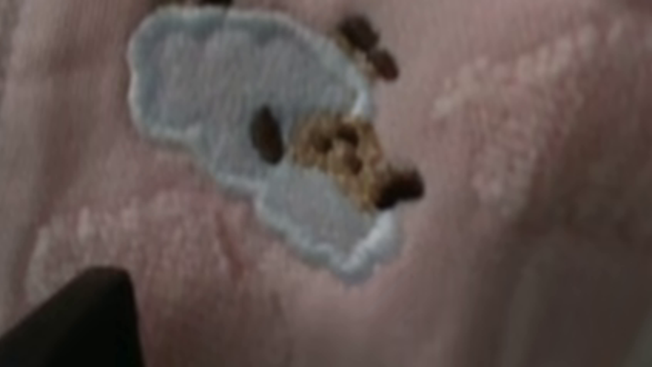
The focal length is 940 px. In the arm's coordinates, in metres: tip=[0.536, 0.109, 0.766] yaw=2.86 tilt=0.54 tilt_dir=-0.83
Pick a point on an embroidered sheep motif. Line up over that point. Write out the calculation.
Embroidered sheep motif: at (278, 134)
Where the gripper would land: (445, 281)
Gap right in the image ~ -0.021 m
Gap up in the image ~ 0.019 m
Image right, in the arm's axes = (cos(yaw), sin(yaw)) = (cos(2.86), sin(2.86)) = (-0.961, 0.278)
Image up, in the arm's axes = (-sin(yaw), cos(yaw)) = (-0.278, -0.961)
Move = gap right * image right + gap up * image up = -0.021 * (-0.961, 0.278) + 0.019 * (-0.278, -0.961) = (0.015, -0.024) m
New position = tip + move = (0.536, 0.109) + (0.015, -0.024) = (0.551, 0.085) m
Length of the move = sqrt(0.015**2 + (-0.024)**2) = 0.028 m
Lined up to begin with (within 0.02 m)? 0.028 >= 0.02, so no
